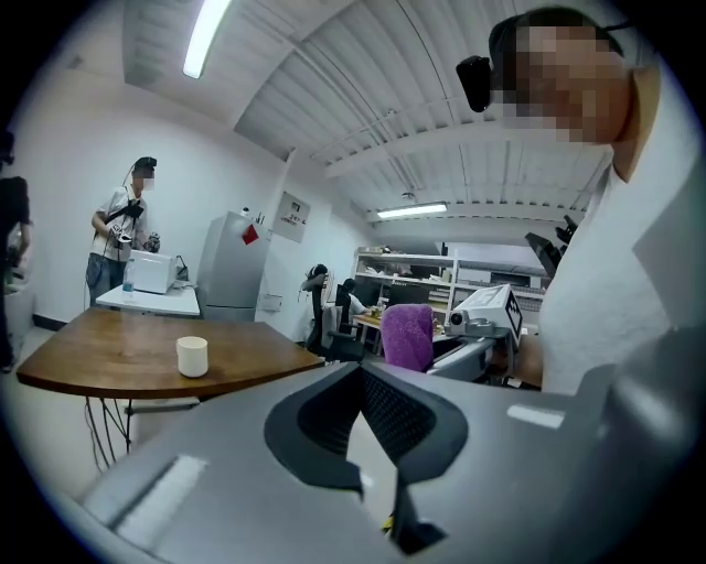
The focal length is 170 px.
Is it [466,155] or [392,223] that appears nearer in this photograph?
[466,155]

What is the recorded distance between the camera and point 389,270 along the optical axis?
393.1 centimetres

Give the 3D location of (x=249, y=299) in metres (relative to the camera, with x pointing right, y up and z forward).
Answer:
(-1.137, -0.195, 1.576)

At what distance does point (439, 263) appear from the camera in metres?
2.948

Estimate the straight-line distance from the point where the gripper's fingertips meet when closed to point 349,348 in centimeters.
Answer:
169.2

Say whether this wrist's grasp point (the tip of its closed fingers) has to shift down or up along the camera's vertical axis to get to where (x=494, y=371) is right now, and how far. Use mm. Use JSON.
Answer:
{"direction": "down", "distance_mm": 69}

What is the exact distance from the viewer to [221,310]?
1.301 m

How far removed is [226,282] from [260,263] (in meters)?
0.416

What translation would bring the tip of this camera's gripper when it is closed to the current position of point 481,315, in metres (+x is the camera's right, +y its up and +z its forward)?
(0.162, 0.005, 0.084)

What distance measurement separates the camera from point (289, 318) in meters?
2.425

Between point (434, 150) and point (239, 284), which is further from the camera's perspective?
point (434, 150)

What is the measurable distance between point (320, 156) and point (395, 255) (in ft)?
7.281

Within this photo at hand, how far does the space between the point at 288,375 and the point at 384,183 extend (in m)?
3.159

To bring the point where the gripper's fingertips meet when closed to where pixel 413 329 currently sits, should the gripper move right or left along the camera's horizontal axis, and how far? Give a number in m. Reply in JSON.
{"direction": "right", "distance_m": 0.042}

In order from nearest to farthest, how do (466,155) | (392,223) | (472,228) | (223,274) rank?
(223,274)
(466,155)
(472,228)
(392,223)

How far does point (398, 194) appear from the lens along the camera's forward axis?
9.823ft

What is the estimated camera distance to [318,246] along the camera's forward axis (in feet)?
8.951

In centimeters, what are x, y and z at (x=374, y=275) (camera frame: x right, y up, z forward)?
(36.6, 10.2, 346.9)

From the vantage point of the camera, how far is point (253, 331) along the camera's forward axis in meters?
0.831

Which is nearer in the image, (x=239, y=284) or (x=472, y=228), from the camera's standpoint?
(x=239, y=284)

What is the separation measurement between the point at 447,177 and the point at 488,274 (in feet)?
6.909

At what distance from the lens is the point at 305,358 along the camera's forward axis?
0.675 meters

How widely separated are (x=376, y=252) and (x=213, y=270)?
2.848 metres

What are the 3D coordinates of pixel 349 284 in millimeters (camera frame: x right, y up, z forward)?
(-122, -61, 2517)

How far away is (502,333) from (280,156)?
123.09 inches

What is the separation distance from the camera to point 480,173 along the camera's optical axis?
1866 mm

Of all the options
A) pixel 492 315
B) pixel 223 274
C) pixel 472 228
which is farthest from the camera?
pixel 472 228
